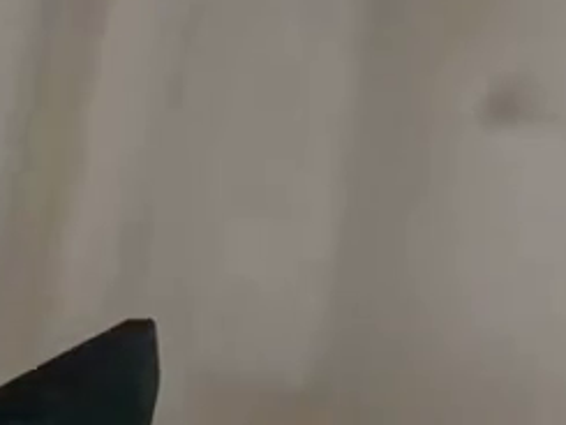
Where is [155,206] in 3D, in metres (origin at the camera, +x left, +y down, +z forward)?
(0.043, -0.002, 0.261)

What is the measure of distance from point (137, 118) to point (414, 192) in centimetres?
10.0

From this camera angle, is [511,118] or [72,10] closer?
[511,118]

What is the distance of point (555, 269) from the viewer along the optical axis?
0.239 meters

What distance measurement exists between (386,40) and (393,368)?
0.112 meters

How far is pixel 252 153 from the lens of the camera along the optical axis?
0.853ft

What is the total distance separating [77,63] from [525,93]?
15.7 cm

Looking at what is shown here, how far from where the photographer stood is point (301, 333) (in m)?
0.246

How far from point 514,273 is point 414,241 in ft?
0.111

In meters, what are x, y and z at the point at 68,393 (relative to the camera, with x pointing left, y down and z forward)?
(0.022, 0.019, 0.079)

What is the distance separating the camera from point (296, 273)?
0.250 m

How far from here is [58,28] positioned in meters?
0.279

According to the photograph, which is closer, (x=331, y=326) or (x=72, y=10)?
(x=331, y=326)

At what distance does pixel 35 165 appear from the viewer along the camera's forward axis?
269 mm

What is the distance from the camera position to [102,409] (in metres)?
0.085

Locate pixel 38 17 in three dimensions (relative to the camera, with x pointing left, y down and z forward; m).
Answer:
(0.088, -0.071, 0.281)

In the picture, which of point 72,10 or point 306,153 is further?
point 72,10

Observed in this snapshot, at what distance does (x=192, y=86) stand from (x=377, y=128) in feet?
0.218

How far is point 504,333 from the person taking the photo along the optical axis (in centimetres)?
23.7

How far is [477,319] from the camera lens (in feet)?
0.784

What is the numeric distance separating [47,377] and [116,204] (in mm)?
182
